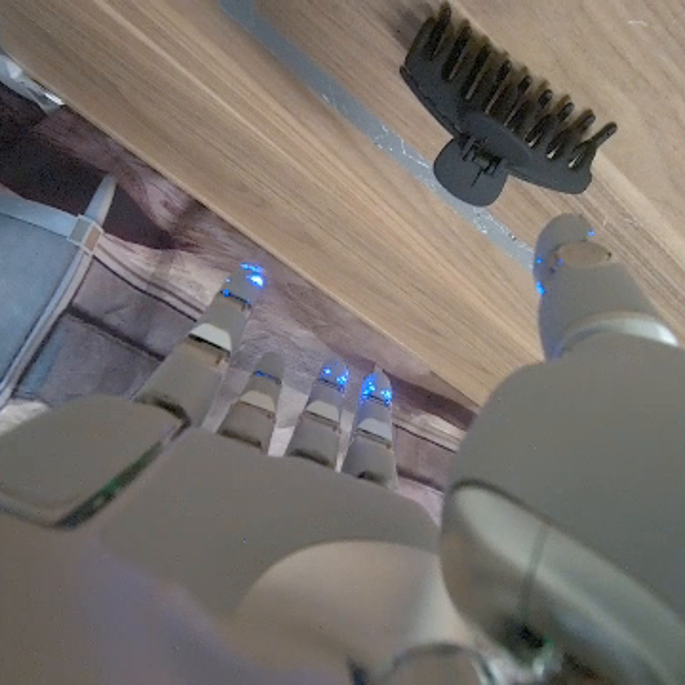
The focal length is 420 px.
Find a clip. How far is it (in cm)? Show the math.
Location: (508, 117)
Opposite edges: (403, 65), (579, 193)
Apparent span = sqrt((579 - 403)**2 + (193 - 65)**2) = 218 px
True span ~ 10.8 cm
Distance = focal length * true span / apparent span = 420 * 10.8 / 218 = 20.8 cm
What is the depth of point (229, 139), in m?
0.38
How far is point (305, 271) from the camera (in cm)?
51.4
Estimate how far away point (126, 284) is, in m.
0.47
